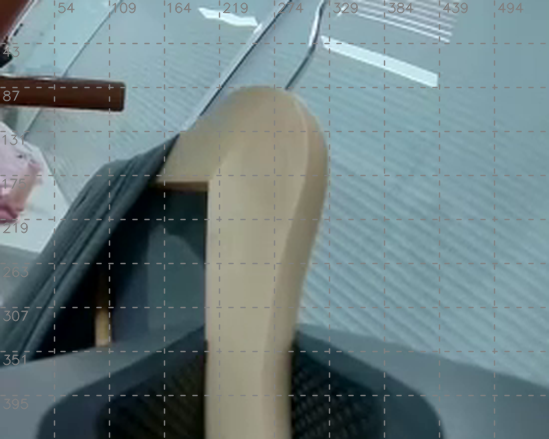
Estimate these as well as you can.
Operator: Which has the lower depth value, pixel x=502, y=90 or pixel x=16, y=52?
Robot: Between pixel x=16, y=52 and pixel x=502, y=90, the nearer to the camera turns out to be pixel x=502, y=90.
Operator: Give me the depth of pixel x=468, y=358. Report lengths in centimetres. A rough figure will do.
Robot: From the viewpoint of this photo, pixel x=468, y=358 is 42 centimeters away.
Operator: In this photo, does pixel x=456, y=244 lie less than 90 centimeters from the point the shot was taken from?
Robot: Yes
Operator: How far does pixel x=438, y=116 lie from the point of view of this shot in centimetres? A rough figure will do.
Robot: Measured from the camera, pixel x=438, y=116 is 51 centimeters away.
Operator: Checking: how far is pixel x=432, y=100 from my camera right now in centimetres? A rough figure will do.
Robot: The camera's distance to pixel x=432, y=100 comes out to 52 centimeters.
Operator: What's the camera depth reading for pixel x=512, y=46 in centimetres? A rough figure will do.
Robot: Pixel x=512, y=46 lies at roughly 46 centimeters from the camera.
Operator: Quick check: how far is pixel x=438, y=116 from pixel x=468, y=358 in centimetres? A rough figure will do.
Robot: As the crow flies, pixel x=438, y=116 to pixel x=468, y=358 is 41 centimeters.
